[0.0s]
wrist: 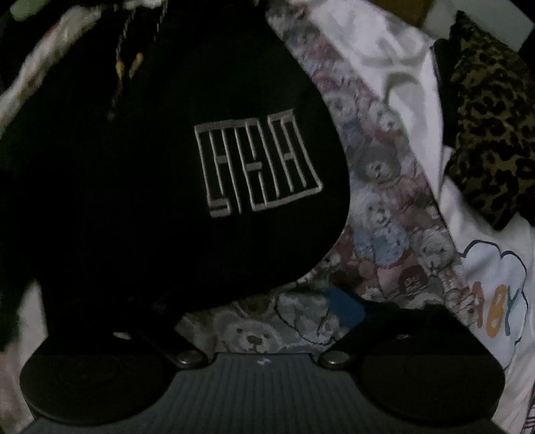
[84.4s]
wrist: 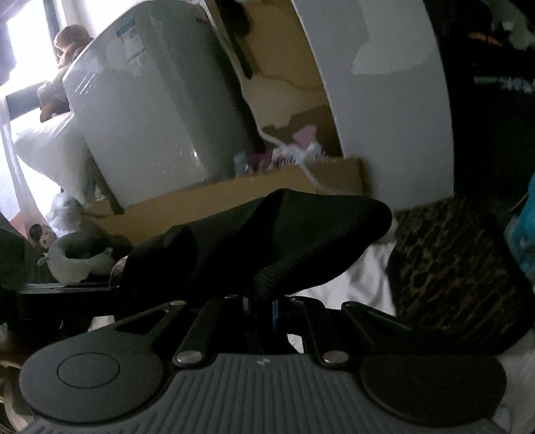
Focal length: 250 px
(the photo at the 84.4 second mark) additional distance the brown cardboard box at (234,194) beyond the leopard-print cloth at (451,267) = 28.0 cm
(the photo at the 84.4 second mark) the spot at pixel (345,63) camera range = 34.2 cm
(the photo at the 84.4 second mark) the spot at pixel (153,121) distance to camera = 56.6 cm
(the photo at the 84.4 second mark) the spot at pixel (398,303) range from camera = 33.8 cm
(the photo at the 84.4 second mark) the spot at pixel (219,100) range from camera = 66.4 cm
